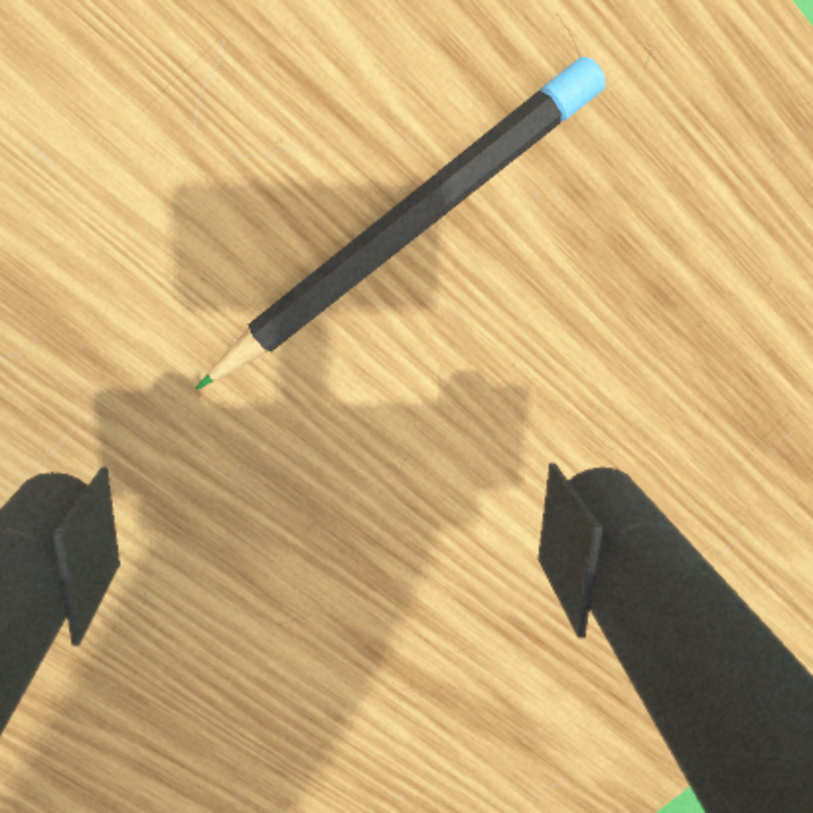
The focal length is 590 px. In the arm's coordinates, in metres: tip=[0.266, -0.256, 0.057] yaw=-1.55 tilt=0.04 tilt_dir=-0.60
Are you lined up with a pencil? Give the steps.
Pencil: at (415, 214)
Going straight down, the gripper lands at: (322, 352)
Offset right in the picture ≈ 0.025 m
Offset up in the picture ≈ 0.040 m
Picture right, in the arm's axes = (cos(yaw), sin(yaw)) = (cos(-1.55), sin(-1.55)) = (0.021, -1.000)
Picture up, in the arm's axes = (-sin(yaw), cos(yaw)) = (1.000, 0.021)
Move = offset right × picture right + offset up × picture up = 0.025 × (0.021, -1.000) + 0.040 × (1.000, 0.021) = (0.041, -0.024) m
Target = tip + move = (0.266, -0.256) + (0.041, -0.024) = (0.307, -0.280) m
Length of the move = √(0.041² + (-0.024)²) = 0.048 m
Lined up (within 0.02 m)? 0.048 ≥ 0.02, so no
